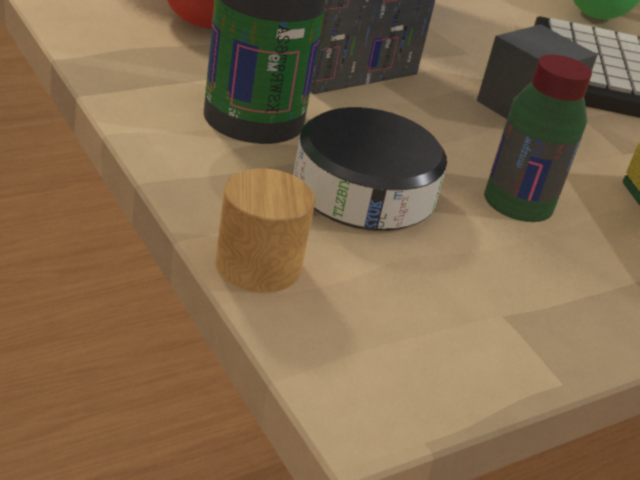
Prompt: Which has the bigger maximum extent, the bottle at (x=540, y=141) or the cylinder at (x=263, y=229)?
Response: The bottle.

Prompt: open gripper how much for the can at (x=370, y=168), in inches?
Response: 3.2 inches.

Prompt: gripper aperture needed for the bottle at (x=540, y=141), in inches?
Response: 1.6 inches.

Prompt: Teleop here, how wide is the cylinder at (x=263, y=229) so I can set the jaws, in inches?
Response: 1.7 inches.

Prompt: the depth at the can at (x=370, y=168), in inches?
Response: 20.1 inches.

